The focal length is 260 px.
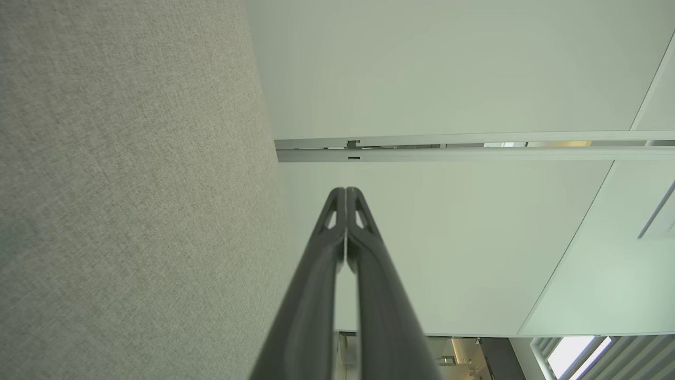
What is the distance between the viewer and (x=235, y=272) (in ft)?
0.926

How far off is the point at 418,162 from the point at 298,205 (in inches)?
16.04

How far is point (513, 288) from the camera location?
3.284ft

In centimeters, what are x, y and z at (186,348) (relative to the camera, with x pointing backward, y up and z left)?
(-20.8, -14.3, 13.0)

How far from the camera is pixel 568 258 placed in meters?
0.903

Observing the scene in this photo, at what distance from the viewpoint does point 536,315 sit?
3.555 feet

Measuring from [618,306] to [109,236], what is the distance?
1.687 m

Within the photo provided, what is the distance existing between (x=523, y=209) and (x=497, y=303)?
0.497 meters

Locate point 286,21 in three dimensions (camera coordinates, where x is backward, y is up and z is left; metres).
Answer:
(-0.591, 0.372, 0.124)

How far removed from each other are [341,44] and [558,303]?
51.94 inches

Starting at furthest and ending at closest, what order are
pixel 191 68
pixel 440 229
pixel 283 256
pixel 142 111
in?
pixel 440 229 → pixel 283 256 → pixel 191 68 → pixel 142 111

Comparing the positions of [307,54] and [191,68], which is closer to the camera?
[191,68]

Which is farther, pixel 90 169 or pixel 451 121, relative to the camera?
pixel 451 121

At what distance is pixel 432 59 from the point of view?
2.028 ft

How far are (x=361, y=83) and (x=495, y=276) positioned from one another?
2.921 feet

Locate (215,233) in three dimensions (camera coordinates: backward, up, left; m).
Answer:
(-0.251, -0.053, 0.123)

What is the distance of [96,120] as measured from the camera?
142 millimetres

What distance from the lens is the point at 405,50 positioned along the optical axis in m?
0.610

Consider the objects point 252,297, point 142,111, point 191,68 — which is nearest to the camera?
point 142,111

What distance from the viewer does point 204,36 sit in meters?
0.241

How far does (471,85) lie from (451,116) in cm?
8.8

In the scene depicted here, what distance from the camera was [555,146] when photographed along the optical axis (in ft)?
2.317

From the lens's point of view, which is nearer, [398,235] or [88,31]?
[88,31]
